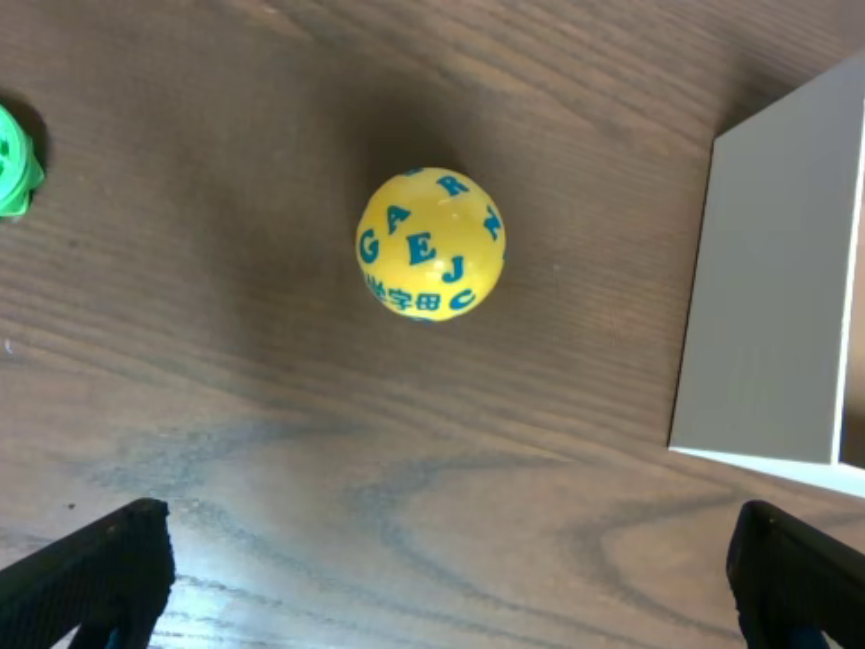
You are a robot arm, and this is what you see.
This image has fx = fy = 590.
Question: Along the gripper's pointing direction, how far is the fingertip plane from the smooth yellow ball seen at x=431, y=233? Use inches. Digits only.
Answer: 5.9

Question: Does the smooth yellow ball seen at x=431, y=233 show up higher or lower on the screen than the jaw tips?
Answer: higher

